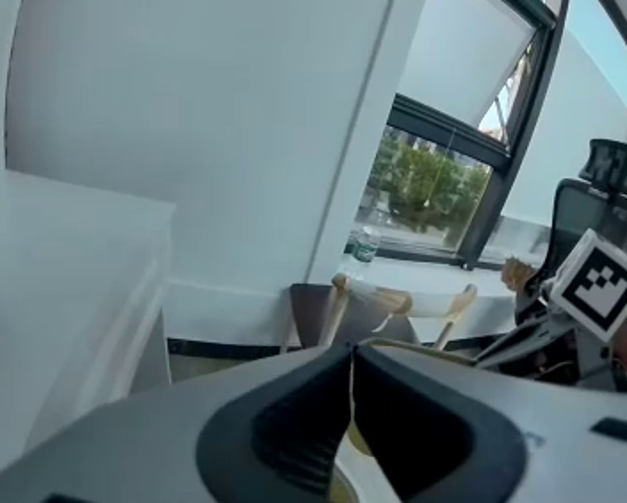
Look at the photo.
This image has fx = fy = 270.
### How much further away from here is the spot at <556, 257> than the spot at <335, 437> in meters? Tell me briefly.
It's 0.844m farther away.

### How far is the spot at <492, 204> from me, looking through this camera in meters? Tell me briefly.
Estimated at 1.293m.

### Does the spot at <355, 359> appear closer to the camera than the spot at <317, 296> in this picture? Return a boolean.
True

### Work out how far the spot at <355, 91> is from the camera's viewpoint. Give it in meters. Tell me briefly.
It's about 0.676m away.

